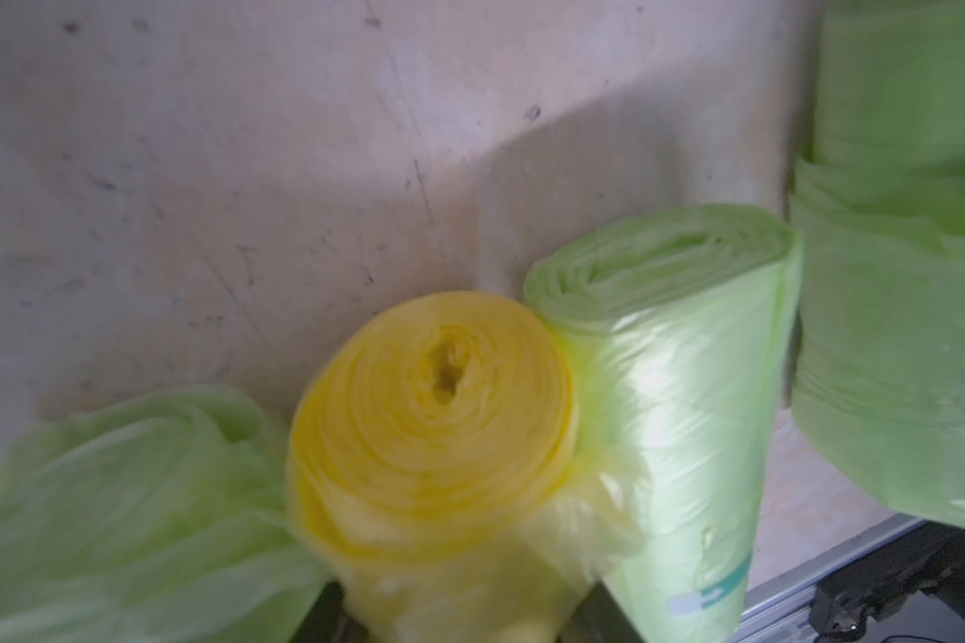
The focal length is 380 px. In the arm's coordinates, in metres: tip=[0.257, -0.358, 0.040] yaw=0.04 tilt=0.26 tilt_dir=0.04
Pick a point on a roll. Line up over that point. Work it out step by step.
Roll: pixel (665, 299)
Going straight down, the gripper lands at: (431, 459)
Offset right in the picture ≈ 0.035 m
Offset up in the picture ≈ 0.061 m
Picture right, in the arm's axes = (cos(yaw), sin(yaw)) = (cos(0.04), sin(0.04)) = (0.999, 0.040)
Picture up, in the arm's axes = (-sin(yaw), cos(yaw)) = (-0.040, 0.999)
Move = offset right × picture right + offset up × picture up = 0.035 × (0.999, 0.040) + 0.061 × (-0.040, 0.999) = (0.033, 0.062) m
Goal = tip + move = (0.257, -0.358) + (0.033, 0.062) = (0.290, -0.296) m
Distance to move = √(0.033² + 0.062²) = 0.070 m
Lined up to begin with (within 0.02 m)? 0.070 ≥ 0.02, so no
